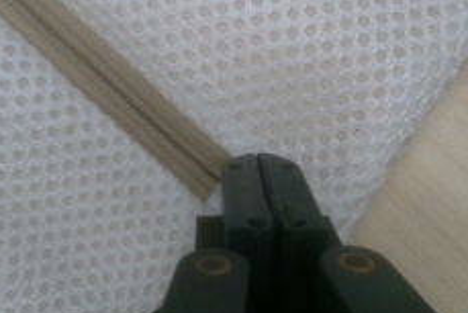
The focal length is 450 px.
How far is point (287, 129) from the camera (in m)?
0.092
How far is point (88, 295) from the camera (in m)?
0.094
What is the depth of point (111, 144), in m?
0.094
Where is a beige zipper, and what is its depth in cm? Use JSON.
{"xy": [25, 3], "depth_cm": 9.6}
